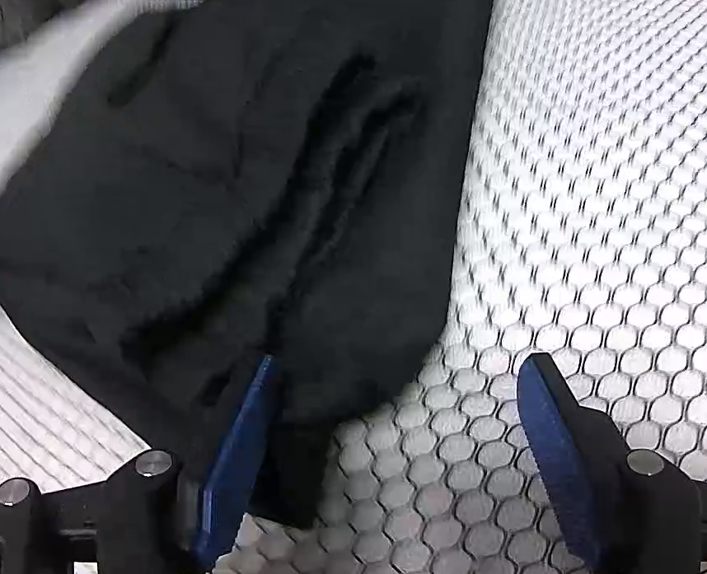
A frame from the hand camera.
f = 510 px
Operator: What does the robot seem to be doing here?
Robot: Handling a piece of cloth, perhaps to fold it
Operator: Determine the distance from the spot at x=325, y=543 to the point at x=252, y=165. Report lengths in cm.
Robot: 12.7
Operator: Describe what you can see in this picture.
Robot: A piece of black fabric with several wrinkles lies on a white surface patterned with dark, honeycomb-like lines. Two gripper fingers with blue pads reach in from the bottom of the view, one on the left over the fabric and one on the right over the patterned surface.
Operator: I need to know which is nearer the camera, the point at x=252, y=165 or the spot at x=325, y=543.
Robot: spot at x=325, y=543
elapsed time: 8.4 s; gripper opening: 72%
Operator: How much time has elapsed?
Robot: 8.4 s
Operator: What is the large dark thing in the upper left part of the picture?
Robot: A piece of black cloth, probably a garment
